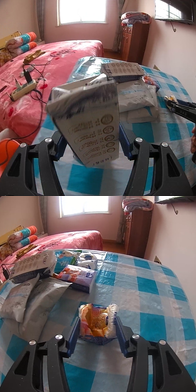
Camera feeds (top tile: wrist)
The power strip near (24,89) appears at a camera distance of 388 mm.
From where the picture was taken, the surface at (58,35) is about 2142 mm away.
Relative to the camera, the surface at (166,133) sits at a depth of 182 mm.
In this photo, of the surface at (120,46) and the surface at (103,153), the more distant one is the surface at (120,46).
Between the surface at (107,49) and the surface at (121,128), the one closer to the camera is the surface at (121,128).
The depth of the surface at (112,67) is 248 mm.
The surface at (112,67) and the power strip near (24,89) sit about 465 mm from each other.
